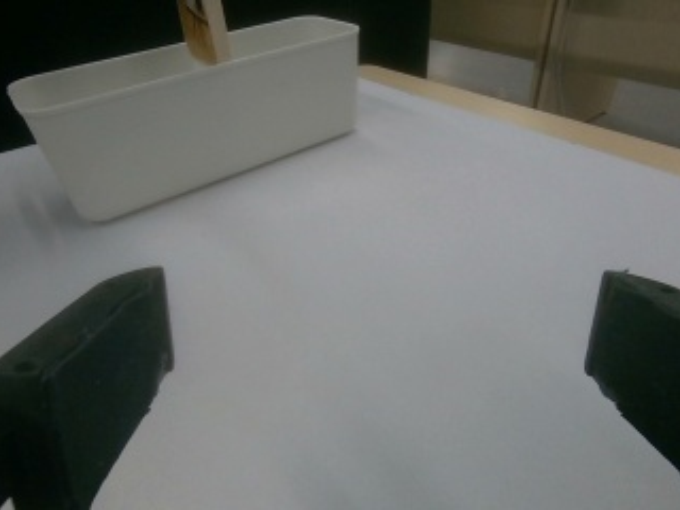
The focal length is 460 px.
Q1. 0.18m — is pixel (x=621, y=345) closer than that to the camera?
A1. yes

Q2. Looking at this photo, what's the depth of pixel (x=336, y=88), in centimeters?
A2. Close to 41.4cm.

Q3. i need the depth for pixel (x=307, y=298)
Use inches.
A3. I'd estimate 10.9in.

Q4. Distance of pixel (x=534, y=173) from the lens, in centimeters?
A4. Roughly 37.3cm from the viewpoint.

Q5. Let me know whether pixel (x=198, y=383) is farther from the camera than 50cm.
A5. no

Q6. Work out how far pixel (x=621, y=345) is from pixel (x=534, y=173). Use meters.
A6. Around 0.320m.

